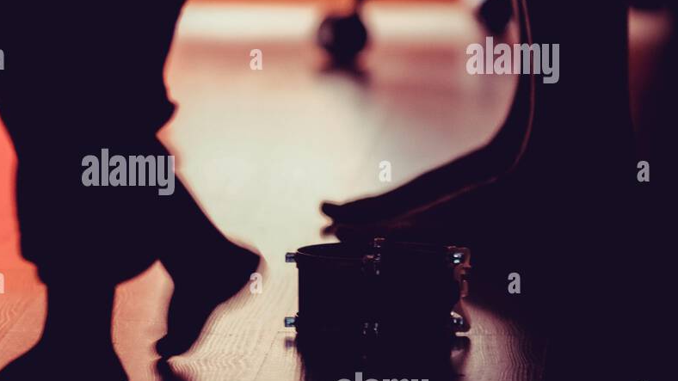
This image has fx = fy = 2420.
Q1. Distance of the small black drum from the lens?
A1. It's about 226 cm away.

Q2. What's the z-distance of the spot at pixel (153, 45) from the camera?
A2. Roughly 205 cm.

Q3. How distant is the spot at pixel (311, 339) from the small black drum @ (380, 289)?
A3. Roughly 8 cm in a straight line.

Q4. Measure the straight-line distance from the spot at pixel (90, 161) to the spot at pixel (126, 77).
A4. 8 cm

